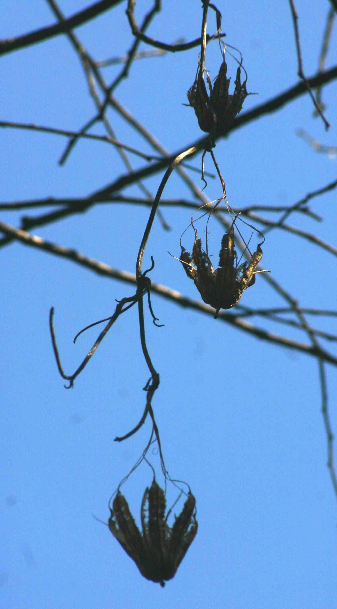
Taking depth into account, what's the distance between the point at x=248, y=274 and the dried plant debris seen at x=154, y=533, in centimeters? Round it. approx. 12 cm
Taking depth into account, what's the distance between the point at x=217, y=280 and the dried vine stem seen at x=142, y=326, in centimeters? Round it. approx. 6 cm
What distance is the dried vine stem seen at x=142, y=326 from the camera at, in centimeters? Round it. approx. 38 cm
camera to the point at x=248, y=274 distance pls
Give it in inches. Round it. approx. 17 in
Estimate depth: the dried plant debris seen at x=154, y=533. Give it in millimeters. approx. 421 mm
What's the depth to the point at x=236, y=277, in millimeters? approx. 427 mm
